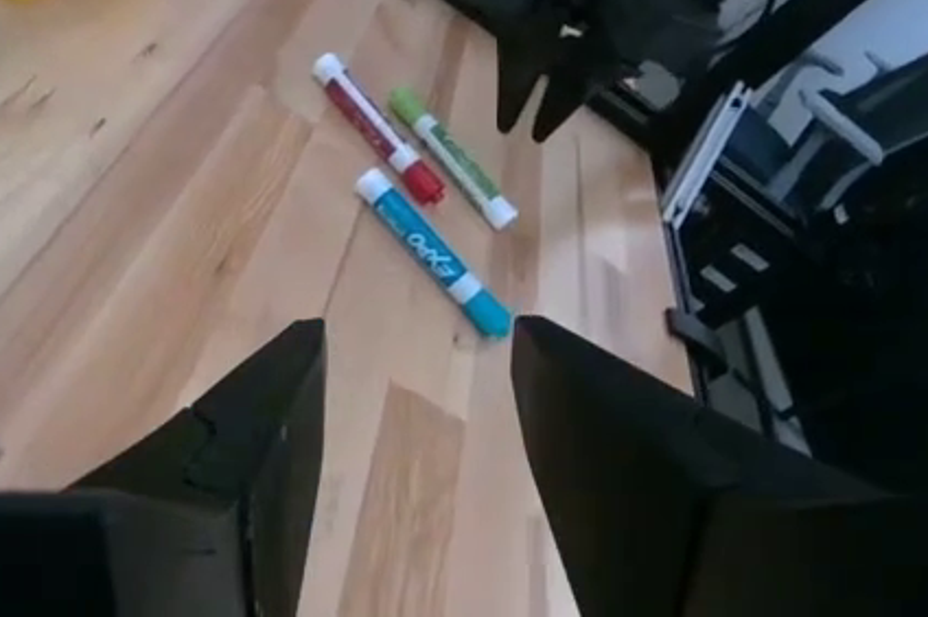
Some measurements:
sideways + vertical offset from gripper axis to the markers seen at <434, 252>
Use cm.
right 3.0 cm; down 9.4 cm
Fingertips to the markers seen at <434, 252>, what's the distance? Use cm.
29.5 cm
